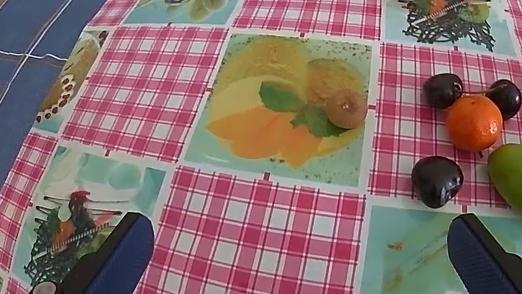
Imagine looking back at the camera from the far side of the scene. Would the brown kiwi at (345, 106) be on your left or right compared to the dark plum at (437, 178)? right
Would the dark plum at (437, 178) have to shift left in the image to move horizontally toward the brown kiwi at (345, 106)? yes
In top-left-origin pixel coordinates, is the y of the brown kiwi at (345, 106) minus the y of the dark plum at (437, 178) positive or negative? negative
